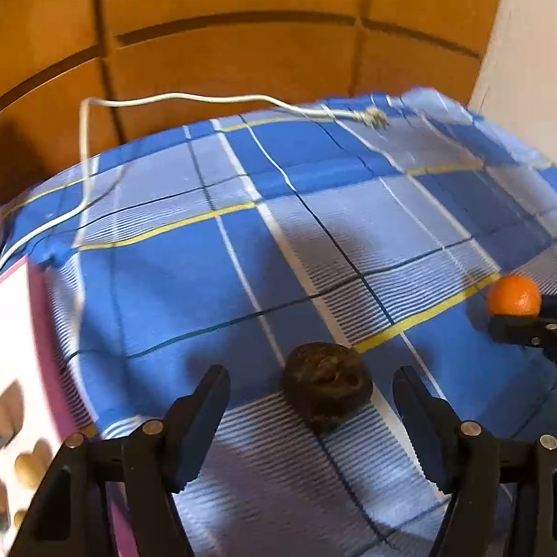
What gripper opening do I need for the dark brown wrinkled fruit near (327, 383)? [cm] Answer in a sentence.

In reality, the dark brown wrinkled fruit near (327, 383) is 4.4 cm wide.

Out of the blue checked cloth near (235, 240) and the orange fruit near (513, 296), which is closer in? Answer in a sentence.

For the blue checked cloth near (235, 240) versus the orange fruit near (513, 296), closer to the camera is the orange fruit.

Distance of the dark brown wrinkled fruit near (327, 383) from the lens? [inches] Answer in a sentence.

Looking through the camera, the dark brown wrinkled fruit near (327, 383) is about 5.4 in away.

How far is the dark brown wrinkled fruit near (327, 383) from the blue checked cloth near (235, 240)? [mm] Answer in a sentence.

From the dark brown wrinkled fruit near (327, 383) to the blue checked cloth near (235, 240) it is 136 mm.

